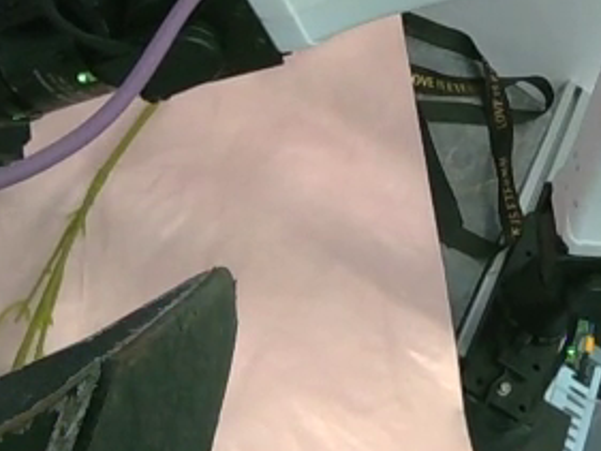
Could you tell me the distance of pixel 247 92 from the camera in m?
0.716

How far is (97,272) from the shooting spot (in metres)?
0.593

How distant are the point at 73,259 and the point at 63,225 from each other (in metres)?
0.026

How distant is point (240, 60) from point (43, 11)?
87 millimetres

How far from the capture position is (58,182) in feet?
2.027

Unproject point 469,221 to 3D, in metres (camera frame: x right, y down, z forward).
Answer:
(0.150, -0.004, 0.731)

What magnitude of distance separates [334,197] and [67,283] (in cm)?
21.2

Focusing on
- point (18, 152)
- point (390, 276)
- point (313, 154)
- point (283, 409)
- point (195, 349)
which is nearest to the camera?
point (195, 349)

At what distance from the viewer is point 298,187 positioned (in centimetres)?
67.8

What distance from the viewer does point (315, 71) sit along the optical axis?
74.9 centimetres

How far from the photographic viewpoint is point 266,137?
0.695 metres

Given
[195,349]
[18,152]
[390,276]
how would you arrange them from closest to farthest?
[195,349], [18,152], [390,276]

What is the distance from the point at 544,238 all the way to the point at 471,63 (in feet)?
1.009

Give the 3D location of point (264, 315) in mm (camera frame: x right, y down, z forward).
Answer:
(-23, 63, 610)

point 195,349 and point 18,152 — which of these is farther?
point 18,152

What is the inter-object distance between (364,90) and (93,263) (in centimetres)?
29.1

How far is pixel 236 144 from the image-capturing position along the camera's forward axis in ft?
2.243

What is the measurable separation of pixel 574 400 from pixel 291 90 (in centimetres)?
35.4

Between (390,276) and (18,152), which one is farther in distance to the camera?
(390,276)

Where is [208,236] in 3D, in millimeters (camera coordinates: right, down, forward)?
(-64, 7, 631)

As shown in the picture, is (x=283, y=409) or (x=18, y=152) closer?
(x=18, y=152)

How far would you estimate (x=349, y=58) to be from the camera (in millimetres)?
767

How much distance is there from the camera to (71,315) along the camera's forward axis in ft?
1.883
